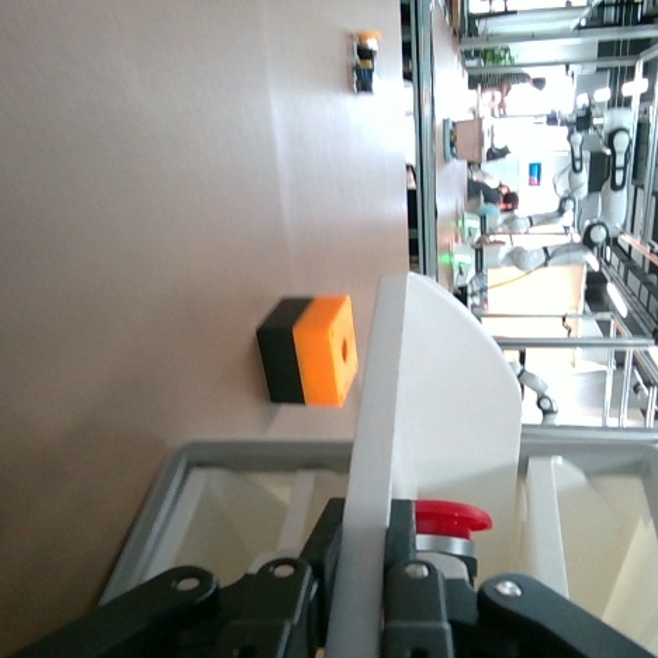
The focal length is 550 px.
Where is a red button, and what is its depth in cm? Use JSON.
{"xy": [444, 519], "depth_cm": 19.4}
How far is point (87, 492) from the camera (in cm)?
26.2
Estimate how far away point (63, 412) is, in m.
0.247
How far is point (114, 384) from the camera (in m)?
0.281
